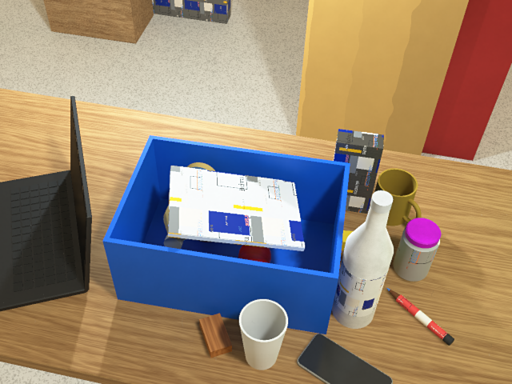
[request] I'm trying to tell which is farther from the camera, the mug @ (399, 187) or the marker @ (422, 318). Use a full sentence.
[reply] Depth comparison of the mug @ (399, 187) and the marker @ (422, 318): the farther is the mug.
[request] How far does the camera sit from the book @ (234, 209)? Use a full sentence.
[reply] The book @ (234, 209) appears at a camera distance of 41.4 inches.
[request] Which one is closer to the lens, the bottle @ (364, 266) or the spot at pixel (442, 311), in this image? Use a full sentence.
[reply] Weighing the bottle @ (364, 266) against the spot at pixel (442, 311) for camera distance, the nearer is the bottle @ (364, 266).
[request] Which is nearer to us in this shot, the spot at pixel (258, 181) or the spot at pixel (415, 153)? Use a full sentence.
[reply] Weighing the spot at pixel (258, 181) against the spot at pixel (415, 153) for camera distance, the nearer is the spot at pixel (258, 181).
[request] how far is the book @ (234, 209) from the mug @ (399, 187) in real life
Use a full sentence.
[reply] The distance separating the mug @ (399, 187) and the book @ (234, 209) is roughly 15.6 inches.
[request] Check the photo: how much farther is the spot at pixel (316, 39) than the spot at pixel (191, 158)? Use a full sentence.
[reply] Depth-wise, the spot at pixel (316, 39) exceeds the spot at pixel (191, 158) by 47.3 inches.
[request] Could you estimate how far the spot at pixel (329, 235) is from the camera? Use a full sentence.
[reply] Along the camera's viewing axis, the spot at pixel (329, 235) is 47.8 inches out.
